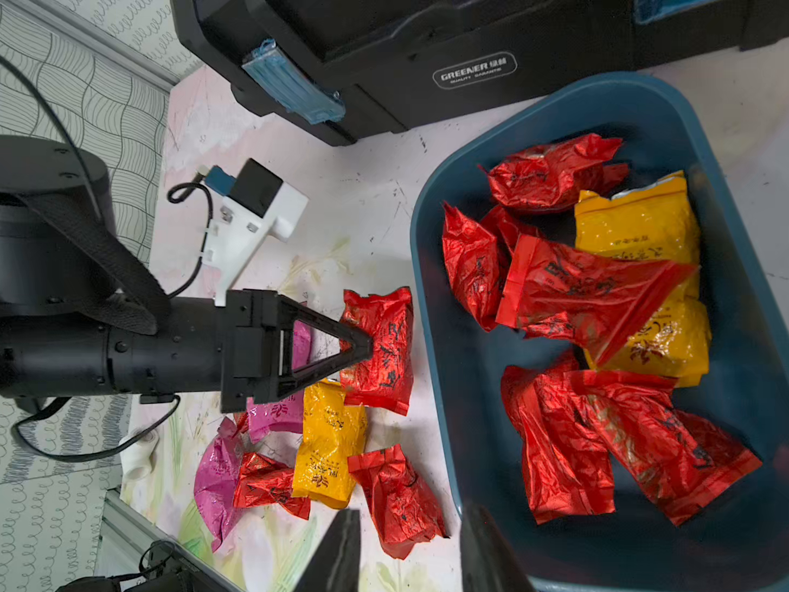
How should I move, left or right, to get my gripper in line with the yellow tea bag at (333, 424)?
Left

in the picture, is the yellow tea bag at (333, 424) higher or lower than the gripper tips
Higher

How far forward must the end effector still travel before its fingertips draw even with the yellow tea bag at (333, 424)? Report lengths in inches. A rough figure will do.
7 in

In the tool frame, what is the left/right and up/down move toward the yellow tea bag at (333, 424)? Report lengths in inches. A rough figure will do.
Left: 3 in, down: 5 in

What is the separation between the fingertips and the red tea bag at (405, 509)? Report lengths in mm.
204 mm

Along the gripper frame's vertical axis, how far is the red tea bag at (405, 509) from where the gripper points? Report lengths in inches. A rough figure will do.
Down: 6 in

